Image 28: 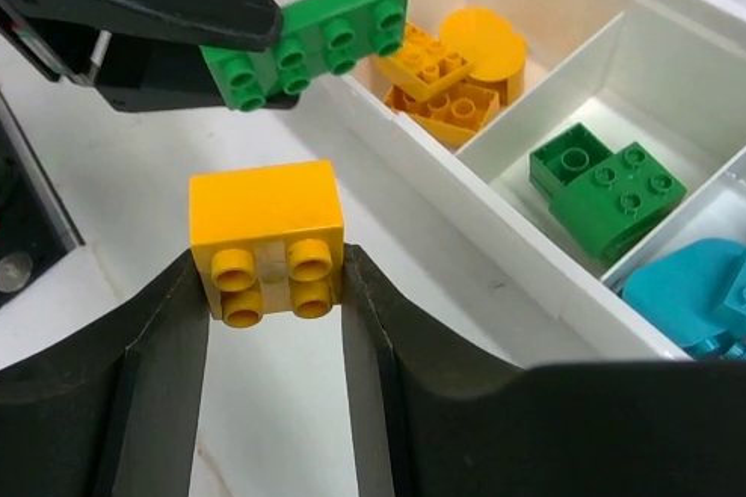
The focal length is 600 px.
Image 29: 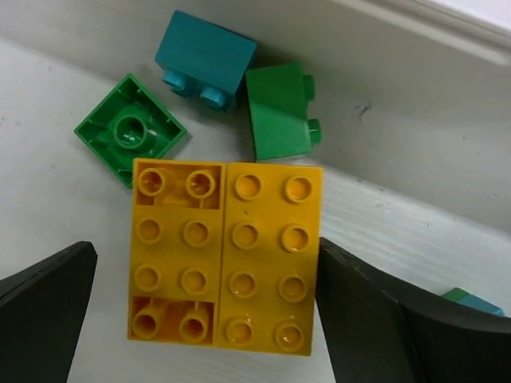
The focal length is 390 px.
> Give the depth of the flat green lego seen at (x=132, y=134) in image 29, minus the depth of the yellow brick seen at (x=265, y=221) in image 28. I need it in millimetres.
25 mm.
